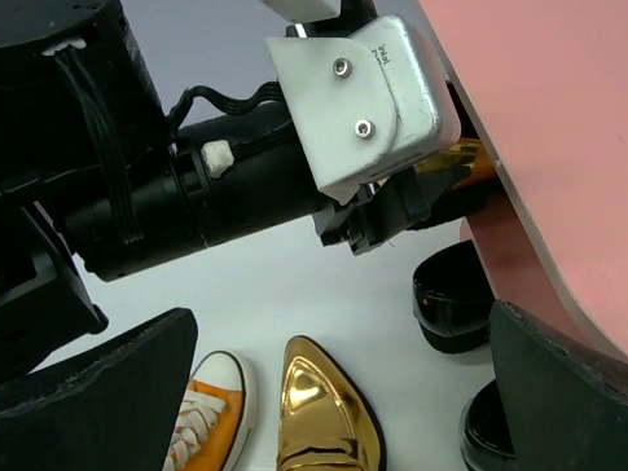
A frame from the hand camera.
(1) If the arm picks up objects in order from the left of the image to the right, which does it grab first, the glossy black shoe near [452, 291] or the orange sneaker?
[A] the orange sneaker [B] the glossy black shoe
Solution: A
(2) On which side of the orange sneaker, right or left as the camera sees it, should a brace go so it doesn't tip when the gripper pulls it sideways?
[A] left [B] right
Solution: B
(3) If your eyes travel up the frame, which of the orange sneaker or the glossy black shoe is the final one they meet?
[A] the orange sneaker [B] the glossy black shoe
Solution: B
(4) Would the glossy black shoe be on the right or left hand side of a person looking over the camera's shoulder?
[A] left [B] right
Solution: B
